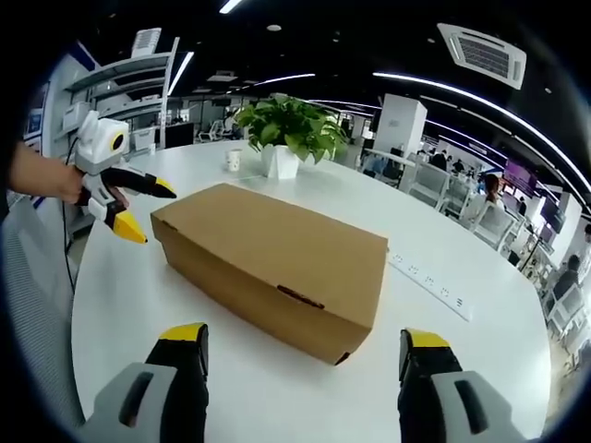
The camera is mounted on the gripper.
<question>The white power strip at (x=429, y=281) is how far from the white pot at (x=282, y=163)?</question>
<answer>22.2 inches</answer>
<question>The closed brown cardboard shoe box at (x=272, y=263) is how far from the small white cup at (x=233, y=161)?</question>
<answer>25.4 inches</answer>
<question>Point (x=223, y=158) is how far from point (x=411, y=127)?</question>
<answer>208.5 inches</answer>
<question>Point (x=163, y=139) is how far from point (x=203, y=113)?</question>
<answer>201.3 inches</answer>
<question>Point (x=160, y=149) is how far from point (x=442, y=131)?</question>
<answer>284.8 inches</answer>
